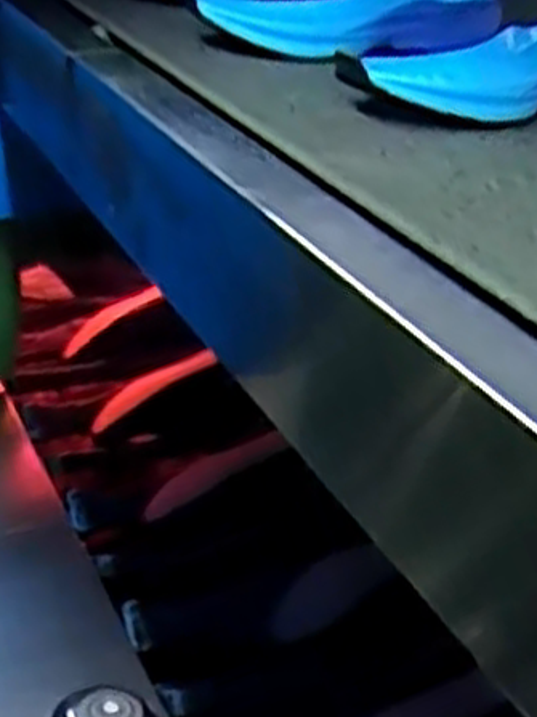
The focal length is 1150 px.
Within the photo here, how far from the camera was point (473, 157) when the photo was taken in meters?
0.647

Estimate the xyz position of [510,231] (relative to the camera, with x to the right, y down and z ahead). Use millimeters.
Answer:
(110, -57, 540)

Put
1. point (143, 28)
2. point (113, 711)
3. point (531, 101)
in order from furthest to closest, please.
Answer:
point (143, 28), point (531, 101), point (113, 711)

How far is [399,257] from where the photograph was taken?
49.2 cm

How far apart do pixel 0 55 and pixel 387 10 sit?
29.6 cm

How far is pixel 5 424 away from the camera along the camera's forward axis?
43.29 inches

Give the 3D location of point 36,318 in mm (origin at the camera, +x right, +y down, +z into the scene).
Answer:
(-269, -46, 1324)

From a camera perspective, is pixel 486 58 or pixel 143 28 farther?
pixel 143 28

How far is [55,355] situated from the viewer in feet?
4.107

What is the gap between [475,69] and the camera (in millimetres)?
739

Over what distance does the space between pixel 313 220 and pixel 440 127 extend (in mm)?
197

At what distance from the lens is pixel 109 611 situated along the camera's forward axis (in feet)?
2.856

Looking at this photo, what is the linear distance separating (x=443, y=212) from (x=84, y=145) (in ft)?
1.018

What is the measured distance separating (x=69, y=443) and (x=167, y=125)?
22.01 inches

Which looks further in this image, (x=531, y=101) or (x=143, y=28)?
(x=143, y=28)

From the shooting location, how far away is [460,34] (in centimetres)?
83.5

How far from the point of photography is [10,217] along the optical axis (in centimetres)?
101.9

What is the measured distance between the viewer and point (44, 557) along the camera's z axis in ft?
2.984

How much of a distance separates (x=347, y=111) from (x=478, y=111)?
79 millimetres

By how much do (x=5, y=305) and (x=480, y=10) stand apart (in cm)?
51.9

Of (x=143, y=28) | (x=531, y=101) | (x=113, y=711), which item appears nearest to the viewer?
(x=113, y=711)

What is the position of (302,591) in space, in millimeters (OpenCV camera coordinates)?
(28, 195, 951)
